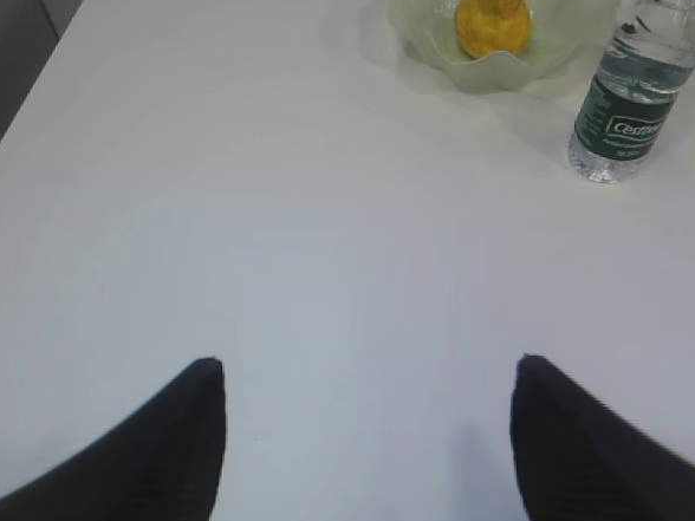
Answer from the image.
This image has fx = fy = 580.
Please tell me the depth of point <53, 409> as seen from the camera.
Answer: ~13.7 inches.
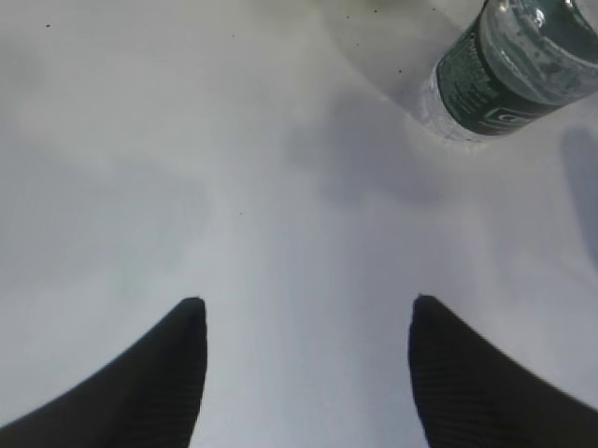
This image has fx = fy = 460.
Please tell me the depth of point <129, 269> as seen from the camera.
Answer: ~9.9 inches.
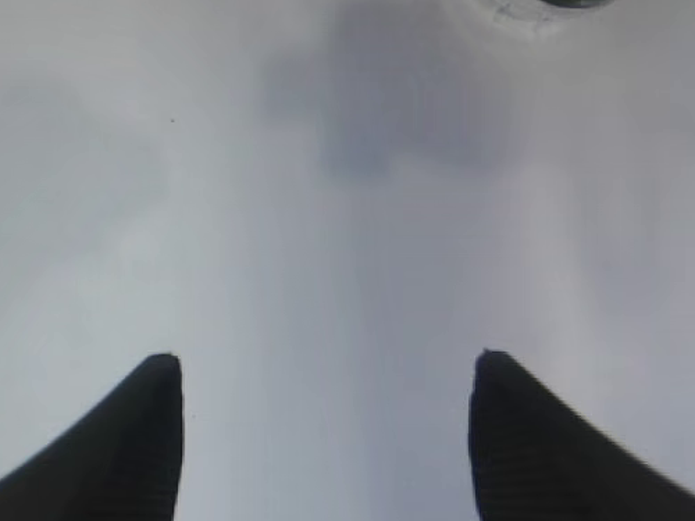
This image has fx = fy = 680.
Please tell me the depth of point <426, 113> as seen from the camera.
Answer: ~9.8 inches.
